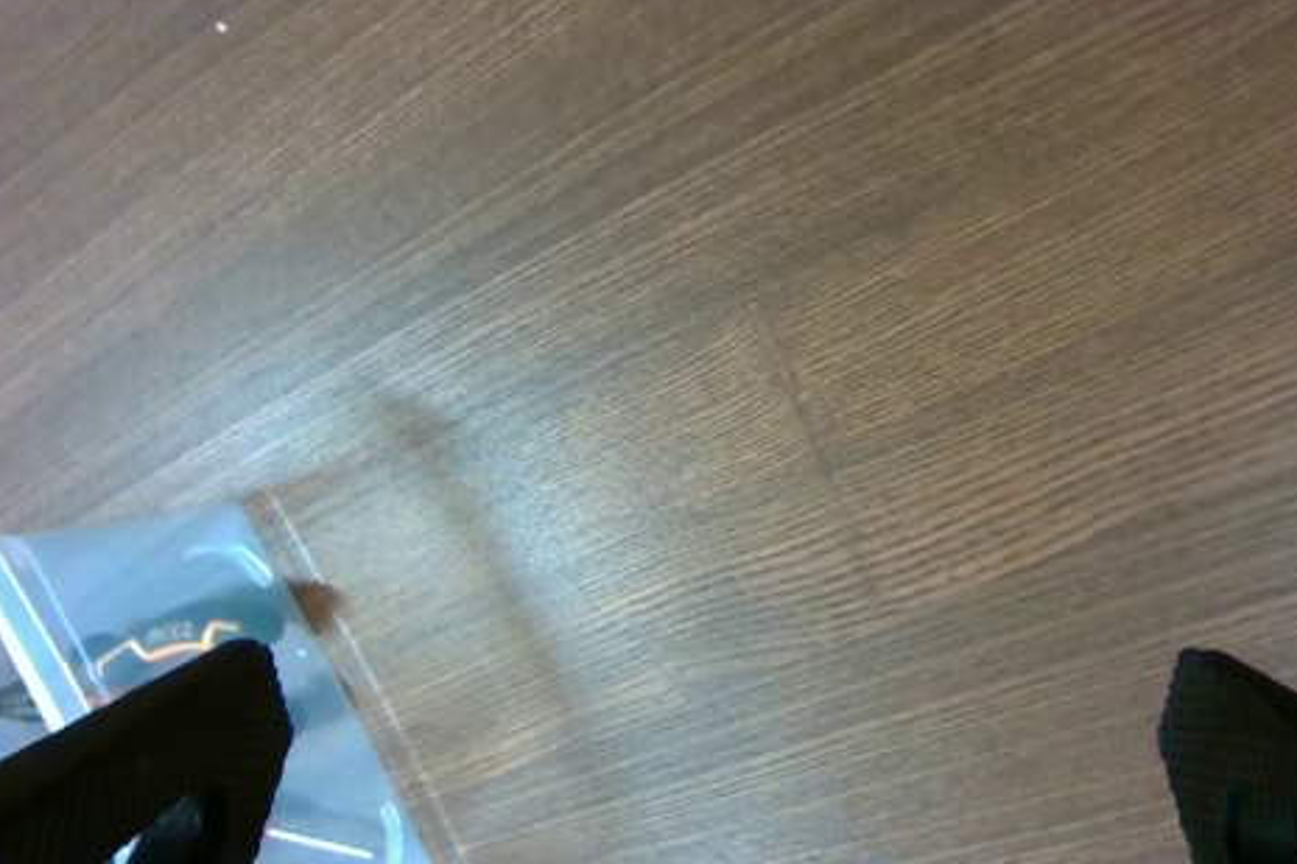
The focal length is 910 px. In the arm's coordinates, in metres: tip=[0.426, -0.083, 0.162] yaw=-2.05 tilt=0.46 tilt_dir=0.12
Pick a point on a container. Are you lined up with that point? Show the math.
Container: at (4, 627)
Going straight down, the gripper lands at: (890, 449)
Gap right in the picture ~ -0.213 m
Gap up in the picture ~ -0.043 m
Picture right, in the arm's axes = (cos(yaw), sin(yaw)) = (cos(-2.05), sin(-2.05)) = (-0.461, -0.887)
Picture up, in the arm's axes = (-sin(yaw), cos(yaw)) = (0.887, -0.461)
Move = gap right * picture right + gap up * picture up = -0.213 * (-0.461, -0.887) + (-0.043) * (0.887, -0.461) = (0.060, 0.209) m
Target = tip + move = (0.426, -0.083) + (0.060, 0.209) = (0.486, 0.126) m
Length of the move = sqrt(0.060**2 + 0.209**2) = 0.217 m
Lined up (within 0.02 m)? 0.217 >= 0.02, so no
